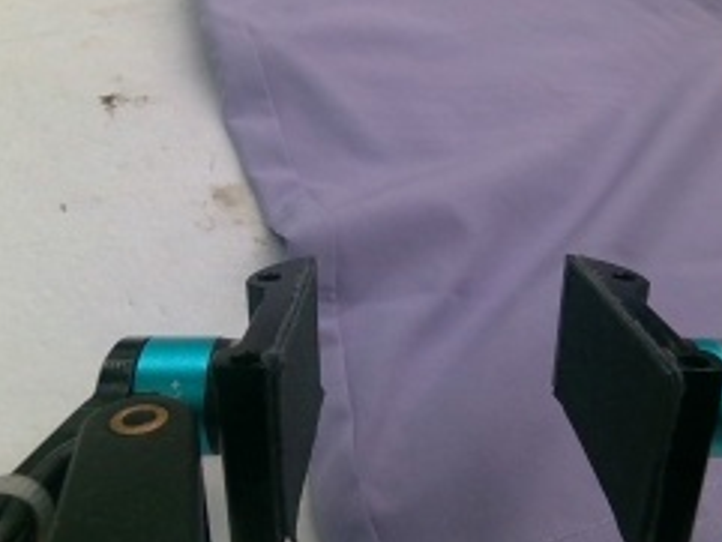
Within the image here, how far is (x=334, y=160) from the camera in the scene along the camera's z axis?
18.4cm

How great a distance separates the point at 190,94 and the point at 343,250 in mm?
74

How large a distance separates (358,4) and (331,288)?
0.130 metres

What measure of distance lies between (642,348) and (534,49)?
18.1cm

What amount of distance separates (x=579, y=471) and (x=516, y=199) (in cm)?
8.1

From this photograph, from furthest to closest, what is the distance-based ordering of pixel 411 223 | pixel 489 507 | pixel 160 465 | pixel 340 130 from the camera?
pixel 340 130, pixel 411 223, pixel 489 507, pixel 160 465

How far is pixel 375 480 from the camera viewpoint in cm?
12.5

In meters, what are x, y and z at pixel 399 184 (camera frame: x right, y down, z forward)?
(0.011, -0.024, 0.180)

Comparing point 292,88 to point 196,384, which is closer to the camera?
point 196,384

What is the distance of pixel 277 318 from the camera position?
0.086 meters

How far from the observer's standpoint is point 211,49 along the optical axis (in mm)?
213

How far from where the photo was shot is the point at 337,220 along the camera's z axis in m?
0.169

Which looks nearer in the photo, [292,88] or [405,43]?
[292,88]

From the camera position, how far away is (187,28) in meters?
0.219

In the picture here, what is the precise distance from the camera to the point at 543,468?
0.130 metres

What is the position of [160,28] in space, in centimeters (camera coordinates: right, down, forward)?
(-6.5, -7.8, 21.7)

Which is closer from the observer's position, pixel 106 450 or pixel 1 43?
pixel 106 450

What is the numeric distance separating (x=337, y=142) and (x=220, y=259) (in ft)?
0.179

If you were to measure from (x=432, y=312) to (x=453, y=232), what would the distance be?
2.8 cm

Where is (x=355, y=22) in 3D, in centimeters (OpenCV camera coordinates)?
(-0.2, -8.5, 22.9)

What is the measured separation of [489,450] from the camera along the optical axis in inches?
5.18

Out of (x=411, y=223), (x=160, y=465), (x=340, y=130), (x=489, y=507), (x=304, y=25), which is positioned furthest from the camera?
(x=304, y=25)

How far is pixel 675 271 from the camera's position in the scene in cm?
17.2
